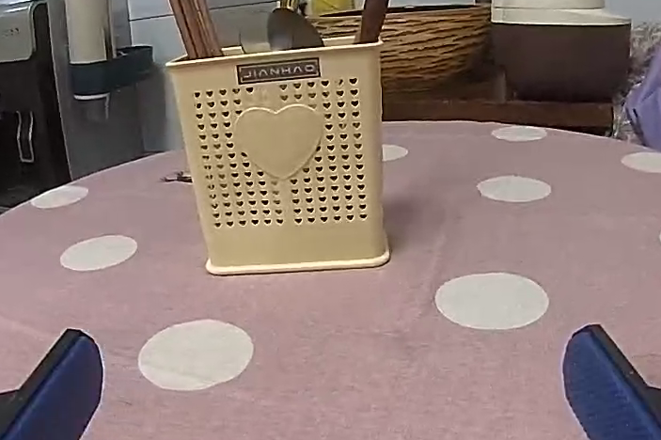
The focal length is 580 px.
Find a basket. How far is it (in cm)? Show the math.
Pixel: (281, 132)
Edges: (188, 163), (381, 153)
Size in pixels = √((381 - 188)² + (163 - 153)²) = 193 px
Actual size ≈ 13.0 cm
Distance = focal length × actual size / size in pixels = 580 × 13.0 / 193 = 39.1 cm
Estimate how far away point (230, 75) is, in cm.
36.3
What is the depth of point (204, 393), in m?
0.278
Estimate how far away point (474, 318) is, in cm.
32.6
